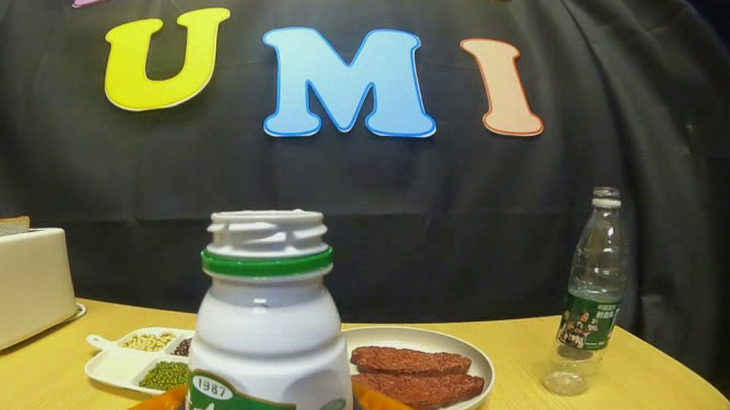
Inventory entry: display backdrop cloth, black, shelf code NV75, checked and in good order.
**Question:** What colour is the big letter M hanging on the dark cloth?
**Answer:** The letter M is light blue with a darker blue edge.

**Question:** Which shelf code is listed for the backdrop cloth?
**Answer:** The listed shelf code is NV75.

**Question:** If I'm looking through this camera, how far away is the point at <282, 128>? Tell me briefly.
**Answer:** Looks like 627 millimeters.

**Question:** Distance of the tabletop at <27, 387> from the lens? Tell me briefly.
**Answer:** 166 millimeters.

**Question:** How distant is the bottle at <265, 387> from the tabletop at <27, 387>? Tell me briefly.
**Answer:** It's about 320 millimeters.

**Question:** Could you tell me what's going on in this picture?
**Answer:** A wooden table in front of a dark cloth with colourful letters holds a white bottle close to the camera, a clear bottle, a plate of reddish-brown meat-like pieces, a divided dish of beans or grains and part of a toaster.

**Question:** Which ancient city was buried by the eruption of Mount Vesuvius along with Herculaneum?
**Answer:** Pompeii

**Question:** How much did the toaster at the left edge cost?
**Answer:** The photo can't tell me what the toaster cost.

